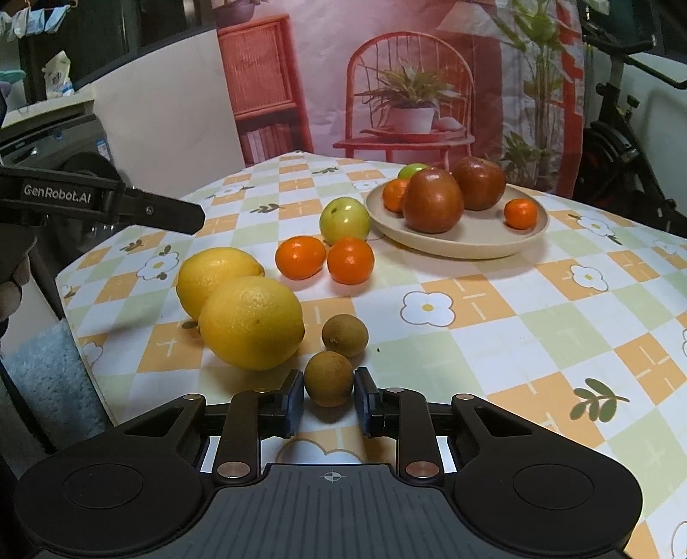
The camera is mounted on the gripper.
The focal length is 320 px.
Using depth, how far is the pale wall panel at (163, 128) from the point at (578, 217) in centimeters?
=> 136.4 cm
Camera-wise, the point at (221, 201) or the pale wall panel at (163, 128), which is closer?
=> The point at (221, 201)
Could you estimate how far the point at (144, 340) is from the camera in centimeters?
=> 22.9 cm
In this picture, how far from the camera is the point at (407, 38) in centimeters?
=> 67.3 cm
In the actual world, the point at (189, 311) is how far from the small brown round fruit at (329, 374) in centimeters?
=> 12.4 cm
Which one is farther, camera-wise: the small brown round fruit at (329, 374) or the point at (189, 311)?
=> The point at (189, 311)
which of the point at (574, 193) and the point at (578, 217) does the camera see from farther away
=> The point at (574, 193)
